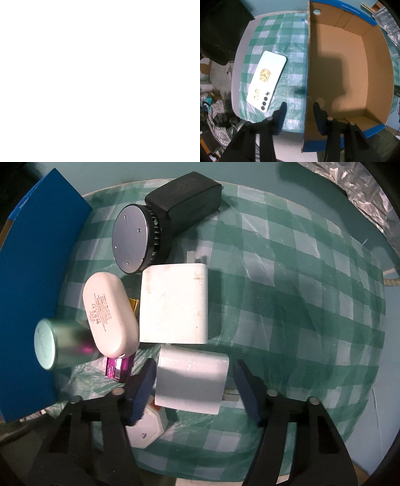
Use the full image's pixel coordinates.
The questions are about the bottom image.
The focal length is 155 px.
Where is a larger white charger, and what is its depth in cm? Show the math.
Position in the image: (174, 304)
Endpoints: (173, 264), (173, 343)
Span in pixels = 343 - 264 = 79 px
Real span ≈ 5.6 cm
Distance = focal length × real span / span in pixels = 155 × 5.6 / 79 = 11.0 cm
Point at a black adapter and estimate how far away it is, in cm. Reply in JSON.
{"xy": [185, 197], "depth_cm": 9.6}
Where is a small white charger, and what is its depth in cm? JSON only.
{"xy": [191, 384], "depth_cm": 10.1}
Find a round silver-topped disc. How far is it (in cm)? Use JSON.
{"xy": [130, 238], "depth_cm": 9.5}
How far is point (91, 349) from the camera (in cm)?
11.9
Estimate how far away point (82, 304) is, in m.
0.14
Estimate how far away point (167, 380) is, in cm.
10.2
